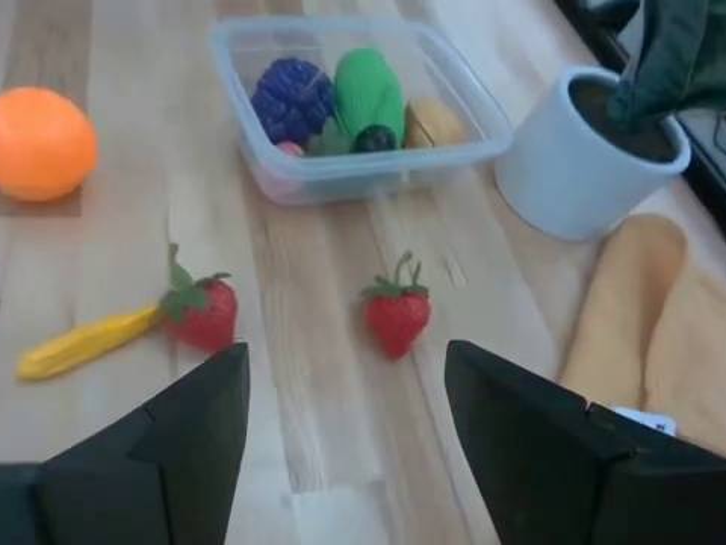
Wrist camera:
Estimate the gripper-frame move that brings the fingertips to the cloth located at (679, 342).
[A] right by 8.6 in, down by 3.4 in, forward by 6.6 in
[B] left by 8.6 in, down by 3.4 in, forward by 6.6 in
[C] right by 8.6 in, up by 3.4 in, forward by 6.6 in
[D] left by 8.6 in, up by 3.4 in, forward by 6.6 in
[A]
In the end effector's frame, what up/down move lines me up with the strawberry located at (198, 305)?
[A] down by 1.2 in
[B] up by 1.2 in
[A]
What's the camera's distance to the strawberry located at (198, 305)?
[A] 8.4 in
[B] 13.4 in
[A]
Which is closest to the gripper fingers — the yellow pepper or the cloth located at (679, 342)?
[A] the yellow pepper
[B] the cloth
[A]
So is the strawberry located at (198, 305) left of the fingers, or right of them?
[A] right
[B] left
[B]
